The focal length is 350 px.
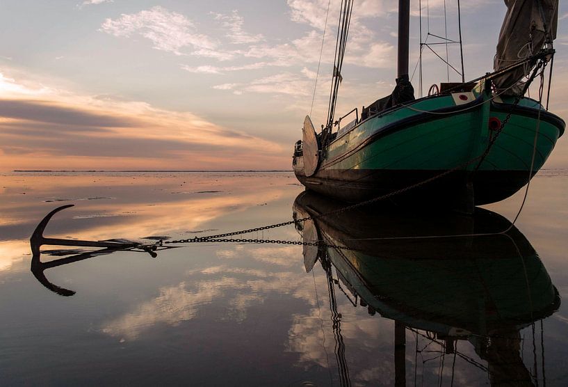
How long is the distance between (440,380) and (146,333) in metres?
2.41

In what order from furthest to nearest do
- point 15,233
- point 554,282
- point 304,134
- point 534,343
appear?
point 304,134 → point 15,233 → point 554,282 → point 534,343

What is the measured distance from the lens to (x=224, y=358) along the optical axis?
2.64 metres

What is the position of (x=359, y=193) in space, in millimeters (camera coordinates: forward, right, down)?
(11484, 2497, -11)

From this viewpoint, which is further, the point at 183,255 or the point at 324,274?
the point at 183,255

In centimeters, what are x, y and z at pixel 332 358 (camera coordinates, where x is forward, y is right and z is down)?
(261, 36, 124)

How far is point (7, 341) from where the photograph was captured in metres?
2.99

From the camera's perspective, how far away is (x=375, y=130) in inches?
396

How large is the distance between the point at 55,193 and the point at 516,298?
87.0 ft

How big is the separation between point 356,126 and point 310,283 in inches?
313

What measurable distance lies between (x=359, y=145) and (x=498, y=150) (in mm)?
3735

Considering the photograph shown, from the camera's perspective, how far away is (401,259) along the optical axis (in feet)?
18.1

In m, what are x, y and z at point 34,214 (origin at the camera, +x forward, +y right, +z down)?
(12.19, -8.73, 0.74)

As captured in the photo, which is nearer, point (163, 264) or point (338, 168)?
point (163, 264)

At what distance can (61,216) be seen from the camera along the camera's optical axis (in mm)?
11727

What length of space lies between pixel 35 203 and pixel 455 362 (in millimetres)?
18504

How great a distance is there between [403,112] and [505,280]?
6.11 m

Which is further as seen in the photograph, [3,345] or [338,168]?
[338,168]

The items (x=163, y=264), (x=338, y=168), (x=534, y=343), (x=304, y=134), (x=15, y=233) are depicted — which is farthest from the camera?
(x=304, y=134)

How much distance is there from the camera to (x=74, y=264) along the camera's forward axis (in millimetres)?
5703

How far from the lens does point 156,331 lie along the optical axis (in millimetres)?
3154

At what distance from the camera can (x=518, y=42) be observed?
7793 millimetres

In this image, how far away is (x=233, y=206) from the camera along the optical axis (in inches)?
595
